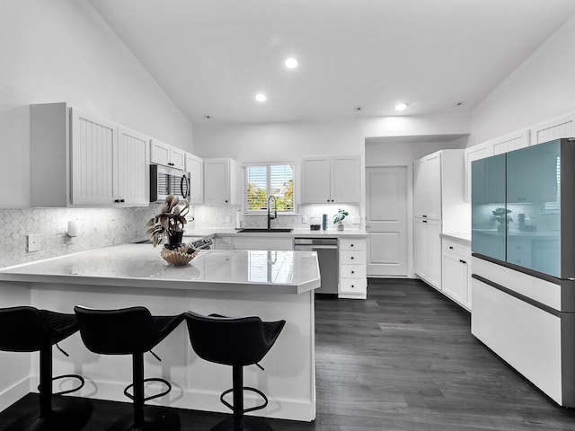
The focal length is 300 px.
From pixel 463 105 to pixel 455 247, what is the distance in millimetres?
2138

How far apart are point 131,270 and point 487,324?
9.67ft

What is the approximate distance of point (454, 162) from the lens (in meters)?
4.17

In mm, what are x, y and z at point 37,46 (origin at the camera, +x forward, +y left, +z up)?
(2285, 1926, 1304)

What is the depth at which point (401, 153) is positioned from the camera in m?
5.28

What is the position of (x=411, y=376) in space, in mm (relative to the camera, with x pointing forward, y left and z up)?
(2275, -954, -1236)

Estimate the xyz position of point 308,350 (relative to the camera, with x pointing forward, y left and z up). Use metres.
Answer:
(1.82, -0.13, -0.83)

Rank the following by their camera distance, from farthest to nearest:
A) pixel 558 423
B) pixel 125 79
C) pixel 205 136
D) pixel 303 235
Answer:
pixel 205 136 → pixel 303 235 → pixel 125 79 → pixel 558 423

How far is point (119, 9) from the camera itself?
2924 millimetres

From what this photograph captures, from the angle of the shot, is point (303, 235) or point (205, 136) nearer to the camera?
point (303, 235)

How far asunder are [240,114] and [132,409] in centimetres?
403

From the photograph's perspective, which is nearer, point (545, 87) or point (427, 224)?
point (545, 87)

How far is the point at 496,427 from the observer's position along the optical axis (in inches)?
69.1

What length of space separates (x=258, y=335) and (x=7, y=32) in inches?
105

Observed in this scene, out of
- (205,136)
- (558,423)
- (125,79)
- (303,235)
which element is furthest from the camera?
(205,136)

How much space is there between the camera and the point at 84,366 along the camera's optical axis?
2.05 metres

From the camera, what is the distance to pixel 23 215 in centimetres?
222

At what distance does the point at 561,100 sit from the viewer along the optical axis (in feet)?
9.27

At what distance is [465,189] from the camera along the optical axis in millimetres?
4121

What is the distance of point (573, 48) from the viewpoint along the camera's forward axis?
269 cm

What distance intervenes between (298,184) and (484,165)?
8.94 feet

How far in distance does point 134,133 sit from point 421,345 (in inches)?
134

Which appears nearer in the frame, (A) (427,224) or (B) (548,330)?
(B) (548,330)
